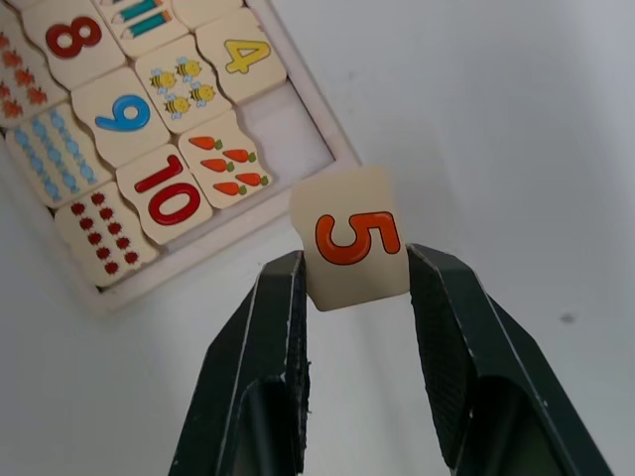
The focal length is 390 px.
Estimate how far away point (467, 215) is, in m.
0.19
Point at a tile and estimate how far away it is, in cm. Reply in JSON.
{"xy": [177, 78], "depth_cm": 16.6}
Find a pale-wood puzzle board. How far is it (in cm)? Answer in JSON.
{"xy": [140, 129], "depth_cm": 16.4}
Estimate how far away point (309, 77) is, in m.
0.17
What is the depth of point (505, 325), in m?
0.07
